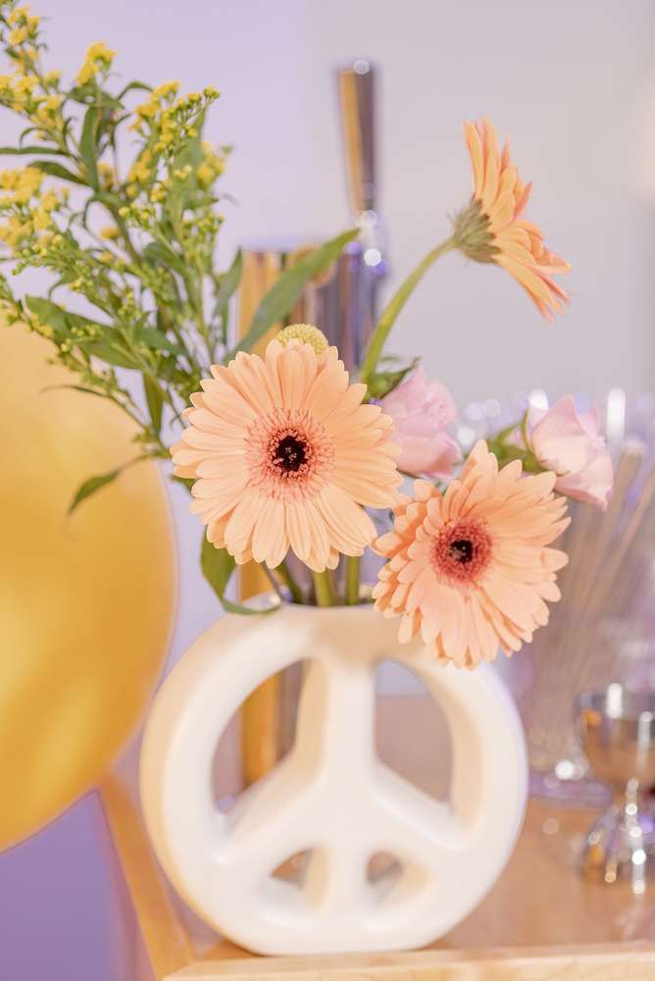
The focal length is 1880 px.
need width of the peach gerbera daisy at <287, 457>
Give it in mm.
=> 90 mm
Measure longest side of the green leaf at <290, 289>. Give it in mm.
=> 88 mm
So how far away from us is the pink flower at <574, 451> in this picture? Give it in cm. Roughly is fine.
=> 82 cm
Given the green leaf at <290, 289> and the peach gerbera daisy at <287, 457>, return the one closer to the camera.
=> the peach gerbera daisy
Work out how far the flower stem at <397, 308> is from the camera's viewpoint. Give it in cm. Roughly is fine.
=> 85 cm
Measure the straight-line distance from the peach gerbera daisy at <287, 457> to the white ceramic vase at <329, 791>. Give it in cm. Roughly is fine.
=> 20 cm
